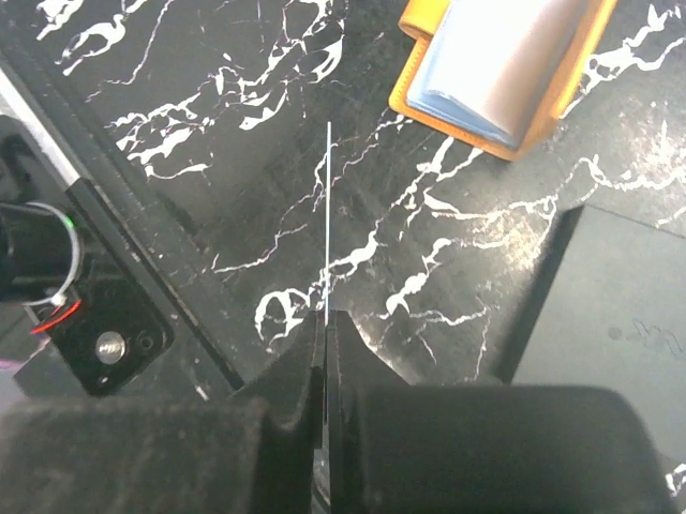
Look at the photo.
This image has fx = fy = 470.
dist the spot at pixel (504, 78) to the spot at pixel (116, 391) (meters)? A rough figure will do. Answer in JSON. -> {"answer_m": 0.29}
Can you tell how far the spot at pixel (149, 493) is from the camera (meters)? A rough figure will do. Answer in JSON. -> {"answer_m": 0.03}
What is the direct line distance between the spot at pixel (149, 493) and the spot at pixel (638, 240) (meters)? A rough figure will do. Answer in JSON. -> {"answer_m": 0.25}
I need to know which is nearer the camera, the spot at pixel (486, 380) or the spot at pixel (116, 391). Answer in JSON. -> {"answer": "spot at pixel (486, 380)"}
